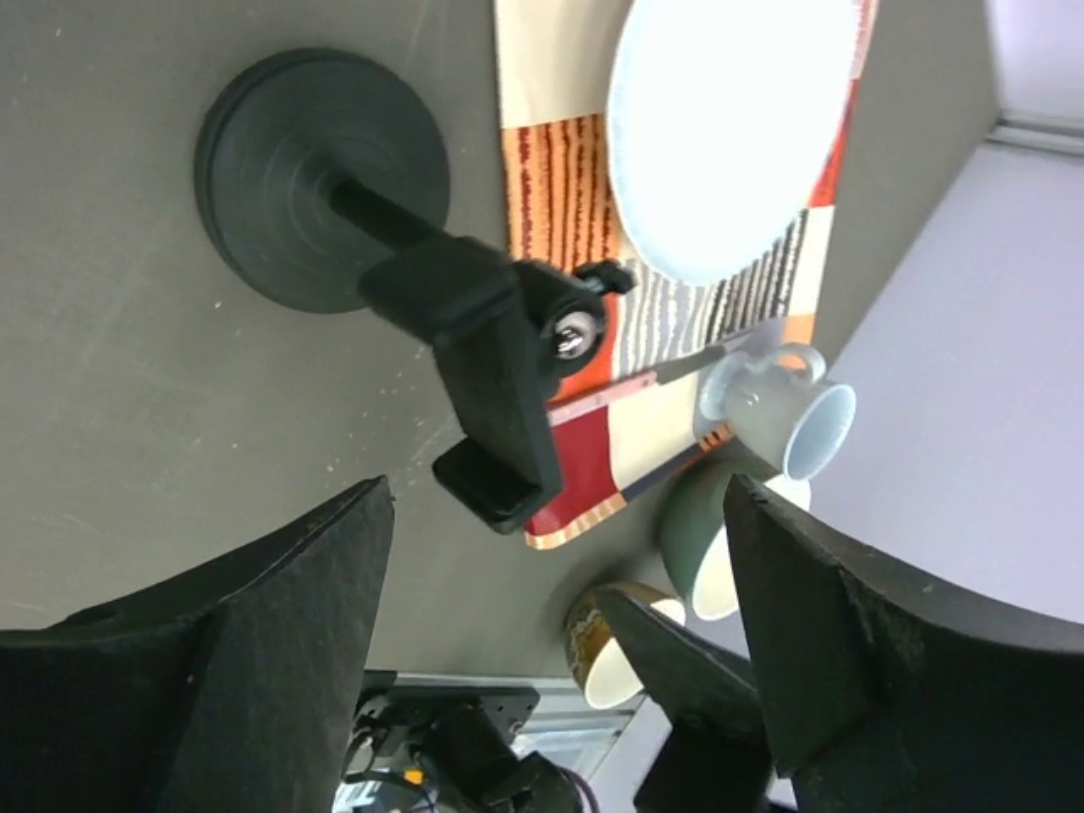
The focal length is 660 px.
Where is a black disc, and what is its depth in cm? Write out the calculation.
Position in the image: (310, 119)
Opposite edges: (228, 264), (404, 85)
Size in pixels = sqrt((404 - 228)^2 + (264 - 85)^2) = 251 px
Real size ≈ 10.8 cm
Depth = focal length * real size / size in pixels = 660 * 10.8 / 251 = 28.4 cm
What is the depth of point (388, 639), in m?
0.457
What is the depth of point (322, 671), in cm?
10.6
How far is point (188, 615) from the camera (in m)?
0.073
